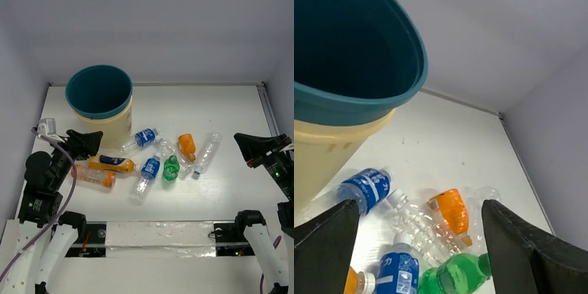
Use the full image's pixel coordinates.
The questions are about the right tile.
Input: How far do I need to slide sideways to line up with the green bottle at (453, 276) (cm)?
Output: Right by 4 cm
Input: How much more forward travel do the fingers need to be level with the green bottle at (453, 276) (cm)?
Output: 8 cm
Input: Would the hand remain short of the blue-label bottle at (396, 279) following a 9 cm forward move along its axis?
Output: No
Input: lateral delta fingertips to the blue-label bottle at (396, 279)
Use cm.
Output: Left by 4 cm
